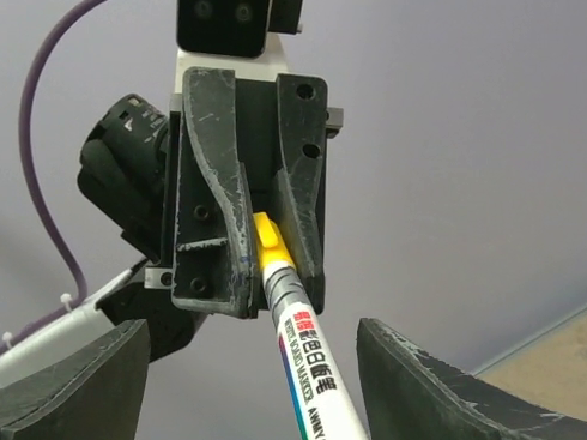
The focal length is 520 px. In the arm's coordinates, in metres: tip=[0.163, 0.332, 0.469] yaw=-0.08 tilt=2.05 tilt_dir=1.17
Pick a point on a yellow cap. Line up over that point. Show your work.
Yellow cap: pixel (273, 252)
Spot straight below the gripper: (249, 334)
Gap right in the picture ≈ 0.016 m
Gap up in the picture ≈ 0.013 m
Picture right, in the arm's axes = (cos(yaw), sin(yaw)) = (cos(-0.08), sin(-0.08)) = (0.997, -0.080)
Picture up, in the arm's axes = (-sin(yaw), cos(yaw)) = (0.080, 0.997)
Move = gap right × picture right + gap up × picture up = 0.016 × (0.997, -0.080) + 0.013 × (0.080, 0.997) = (0.017, 0.012) m
New position = tip + move = (0.163, 0.332) + (0.017, 0.012) = (0.180, 0.344) m
Length of the move = √(0.017² + 0.012²) = 0.021 m
Lined up before moving (within 0.02 m)? 0.021 ≥ 0.02, so no
